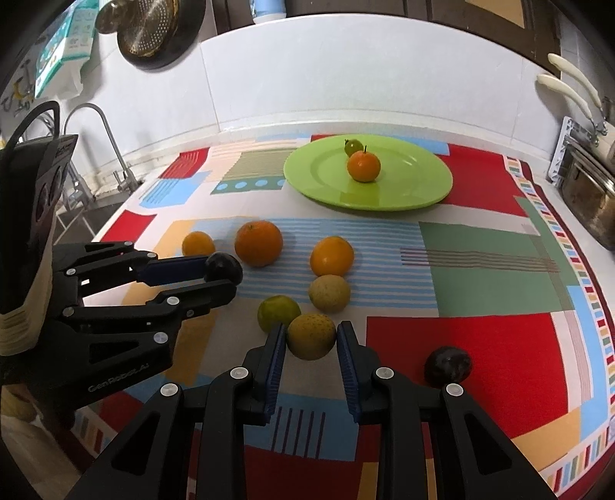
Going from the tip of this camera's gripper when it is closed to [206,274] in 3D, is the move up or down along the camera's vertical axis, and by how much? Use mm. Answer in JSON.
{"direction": "up", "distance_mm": 30}

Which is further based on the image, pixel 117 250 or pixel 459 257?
pixel 459 257

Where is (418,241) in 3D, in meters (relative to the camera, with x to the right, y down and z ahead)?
(0.098, -0.021, 0.202)

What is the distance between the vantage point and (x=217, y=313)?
172 mm

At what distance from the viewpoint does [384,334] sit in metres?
0.15

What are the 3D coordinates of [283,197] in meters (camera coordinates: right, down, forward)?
(-0.032, -0.078, 0.267)

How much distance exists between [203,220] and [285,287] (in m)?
0.15

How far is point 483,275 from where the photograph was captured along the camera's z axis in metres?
0.17

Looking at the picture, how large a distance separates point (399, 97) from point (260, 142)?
0.26m

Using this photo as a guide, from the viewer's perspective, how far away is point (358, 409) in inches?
2.52

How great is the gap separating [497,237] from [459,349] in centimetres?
16.0

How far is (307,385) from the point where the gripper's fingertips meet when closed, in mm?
38

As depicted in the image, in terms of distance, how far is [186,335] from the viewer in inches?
6.27

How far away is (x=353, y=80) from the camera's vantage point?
0.966ft

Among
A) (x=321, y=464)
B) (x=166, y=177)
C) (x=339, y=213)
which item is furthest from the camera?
(x=166, y=177)

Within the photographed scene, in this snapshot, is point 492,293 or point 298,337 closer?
point 298,337

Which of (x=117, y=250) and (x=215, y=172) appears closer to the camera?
(x=117, y=250)

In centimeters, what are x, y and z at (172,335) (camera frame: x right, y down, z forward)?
(-6.4, 3.3, 9.2)

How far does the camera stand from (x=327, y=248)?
0.17 m

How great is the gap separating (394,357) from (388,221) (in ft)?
0.45

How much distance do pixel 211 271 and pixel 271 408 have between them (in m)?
0.10

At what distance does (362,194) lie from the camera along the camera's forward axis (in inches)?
9.86

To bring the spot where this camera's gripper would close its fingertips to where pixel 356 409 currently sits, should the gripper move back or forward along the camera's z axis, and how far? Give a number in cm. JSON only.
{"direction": "back", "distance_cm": 6.4}

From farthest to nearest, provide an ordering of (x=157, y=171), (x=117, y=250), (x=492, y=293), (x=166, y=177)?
(x=157, y=171) > (x=166, y=177) > (x=492, y=293) > (x=117, y=250)

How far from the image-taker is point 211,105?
34.8cm

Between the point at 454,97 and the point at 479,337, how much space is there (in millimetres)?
383

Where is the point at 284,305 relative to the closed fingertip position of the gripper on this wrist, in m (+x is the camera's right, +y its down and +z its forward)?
(-0.018, -0.011, 0.018)
